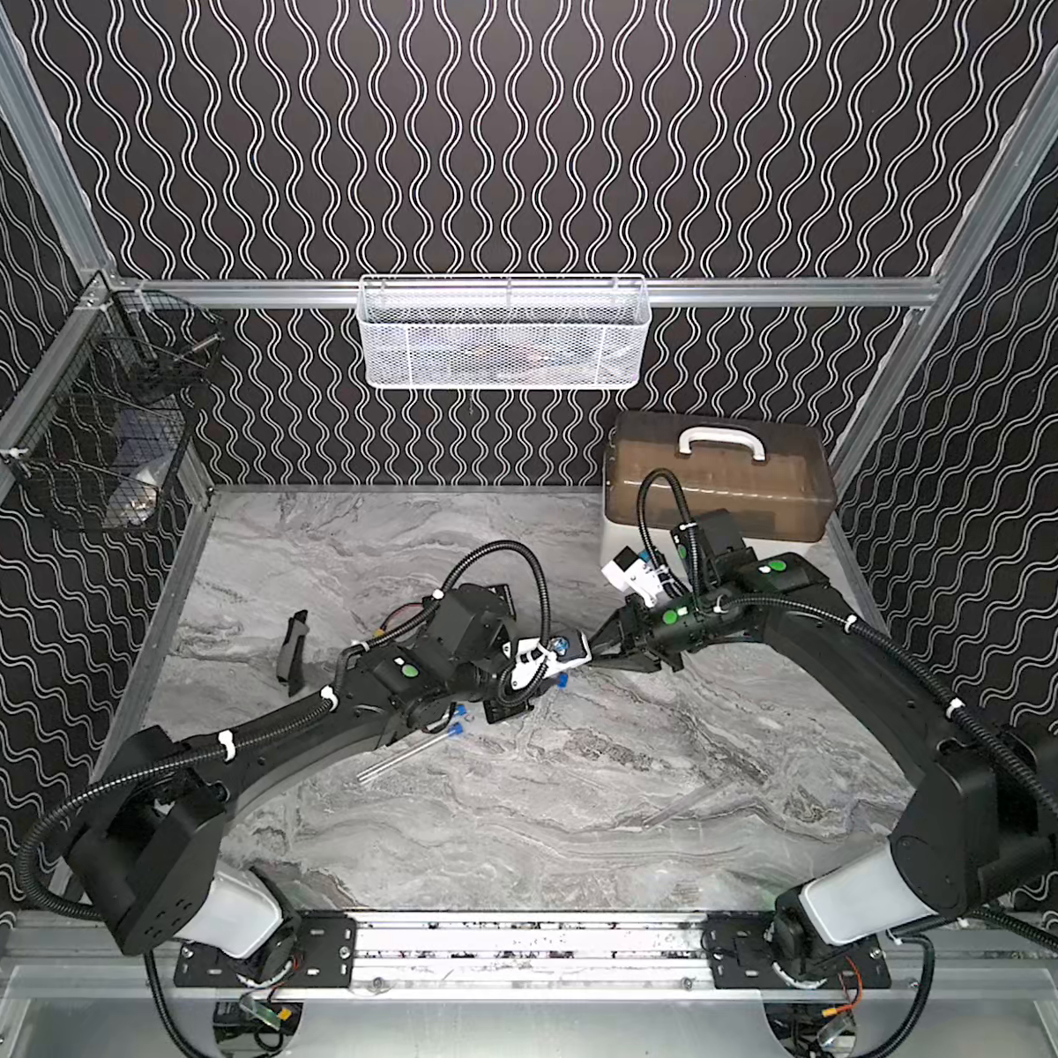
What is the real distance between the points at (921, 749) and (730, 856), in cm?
44.0
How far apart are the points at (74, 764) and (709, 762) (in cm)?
86.8
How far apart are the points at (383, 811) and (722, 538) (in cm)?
55.2
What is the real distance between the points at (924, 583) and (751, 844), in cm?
48.5
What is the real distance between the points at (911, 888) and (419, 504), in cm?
90.5
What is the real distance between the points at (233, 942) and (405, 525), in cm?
71.3
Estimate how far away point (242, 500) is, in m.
1.22
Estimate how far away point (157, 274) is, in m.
0.95
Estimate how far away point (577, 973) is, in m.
0.75
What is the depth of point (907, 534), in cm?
103.3
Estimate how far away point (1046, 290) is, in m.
0.78
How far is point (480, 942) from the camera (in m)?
0.78
